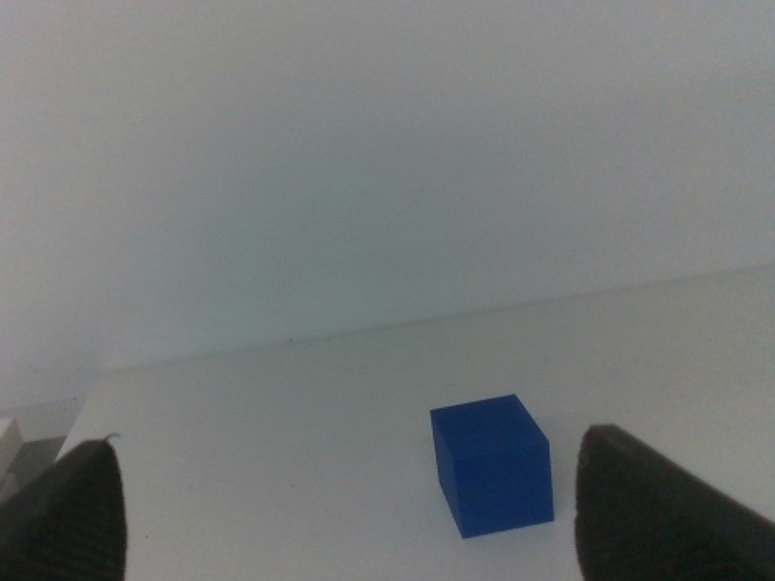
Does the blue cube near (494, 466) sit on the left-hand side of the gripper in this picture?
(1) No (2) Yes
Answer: 1
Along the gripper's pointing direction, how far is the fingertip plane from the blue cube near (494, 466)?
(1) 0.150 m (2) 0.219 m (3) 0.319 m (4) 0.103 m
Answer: 2
